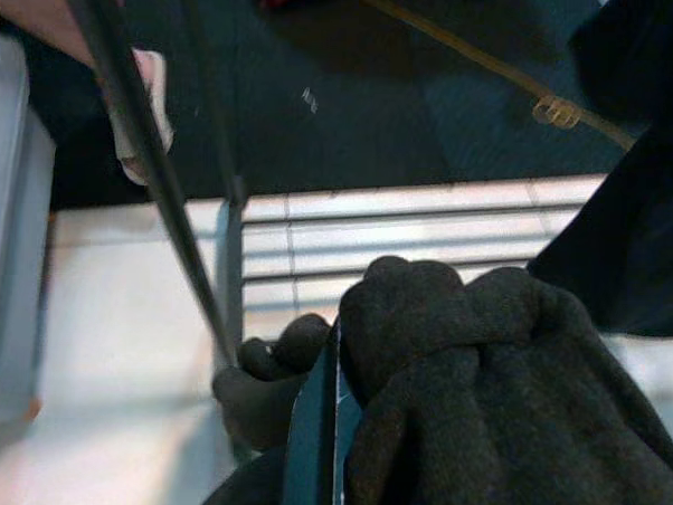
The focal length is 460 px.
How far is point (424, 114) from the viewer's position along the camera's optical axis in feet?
3.436

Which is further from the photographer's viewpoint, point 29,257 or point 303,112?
point 303,112

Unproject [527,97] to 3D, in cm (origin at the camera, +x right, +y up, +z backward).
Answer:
(46.8, 38.0, -110.0)

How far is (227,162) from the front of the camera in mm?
678

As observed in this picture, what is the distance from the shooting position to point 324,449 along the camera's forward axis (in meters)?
0.066

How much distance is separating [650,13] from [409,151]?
2.180 feet

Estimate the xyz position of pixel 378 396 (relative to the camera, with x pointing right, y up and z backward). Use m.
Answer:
(0.006, -0.021, -0.067)

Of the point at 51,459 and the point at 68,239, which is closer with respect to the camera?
the point at 51,459

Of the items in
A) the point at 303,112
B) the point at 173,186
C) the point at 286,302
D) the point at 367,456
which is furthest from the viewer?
the point at 303,112

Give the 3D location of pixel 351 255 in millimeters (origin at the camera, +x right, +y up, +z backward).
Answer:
(29, -5, -868)

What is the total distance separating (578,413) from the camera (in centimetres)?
6.7

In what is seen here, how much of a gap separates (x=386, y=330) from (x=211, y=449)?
0.695 meters

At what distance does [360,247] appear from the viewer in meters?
0.877

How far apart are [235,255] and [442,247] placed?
1.329 feet

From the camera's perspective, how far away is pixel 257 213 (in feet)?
2.963

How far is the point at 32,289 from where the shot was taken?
61.2 centimetres

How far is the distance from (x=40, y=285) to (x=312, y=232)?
19.08 inches

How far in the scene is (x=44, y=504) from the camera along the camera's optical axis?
636 millimetres

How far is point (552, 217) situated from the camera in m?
0.950

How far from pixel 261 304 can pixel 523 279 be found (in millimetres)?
749

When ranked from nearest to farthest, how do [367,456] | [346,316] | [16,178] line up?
[367,456]
[346,316]
[16,178]

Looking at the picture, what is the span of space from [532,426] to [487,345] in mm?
14

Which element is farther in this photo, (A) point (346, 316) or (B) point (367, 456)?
(A) point (346, 316)
